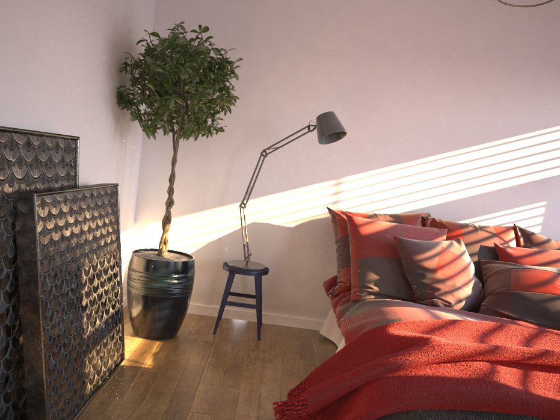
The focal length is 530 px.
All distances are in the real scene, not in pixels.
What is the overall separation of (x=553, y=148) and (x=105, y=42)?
3209mm

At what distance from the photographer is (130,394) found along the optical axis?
2.63 meters

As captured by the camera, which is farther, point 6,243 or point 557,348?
point 557,348

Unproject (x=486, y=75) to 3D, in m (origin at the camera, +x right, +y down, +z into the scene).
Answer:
(1.52, -0.98, 3.98)

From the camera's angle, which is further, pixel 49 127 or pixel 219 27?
pixel 219 27

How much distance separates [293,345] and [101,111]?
1986 millimetres

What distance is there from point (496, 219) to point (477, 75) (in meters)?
1.08

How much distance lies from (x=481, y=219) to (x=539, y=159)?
0.61 m

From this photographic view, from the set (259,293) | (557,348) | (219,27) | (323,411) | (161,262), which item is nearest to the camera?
(323,411)

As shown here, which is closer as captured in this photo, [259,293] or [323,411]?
[323,411]

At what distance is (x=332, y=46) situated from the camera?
3.96 m

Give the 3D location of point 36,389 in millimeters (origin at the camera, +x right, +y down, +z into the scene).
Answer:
(-946, 697, 2026)

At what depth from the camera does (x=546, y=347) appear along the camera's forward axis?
7.78ft

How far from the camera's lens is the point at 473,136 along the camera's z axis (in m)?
4.02

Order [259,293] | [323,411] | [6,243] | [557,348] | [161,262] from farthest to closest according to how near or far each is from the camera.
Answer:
[259,293] → [161,262] → [557,348] → [323,411] → [6,243]

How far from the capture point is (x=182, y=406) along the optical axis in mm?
2581

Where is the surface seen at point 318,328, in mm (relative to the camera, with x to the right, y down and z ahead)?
(301, 925, 4129)

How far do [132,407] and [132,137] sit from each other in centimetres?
195

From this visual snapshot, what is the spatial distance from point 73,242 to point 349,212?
2069 mm

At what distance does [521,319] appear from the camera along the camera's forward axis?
3034 mm

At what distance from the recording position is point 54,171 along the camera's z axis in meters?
2.31

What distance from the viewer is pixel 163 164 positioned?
4039mm

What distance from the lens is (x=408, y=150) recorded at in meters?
4.03
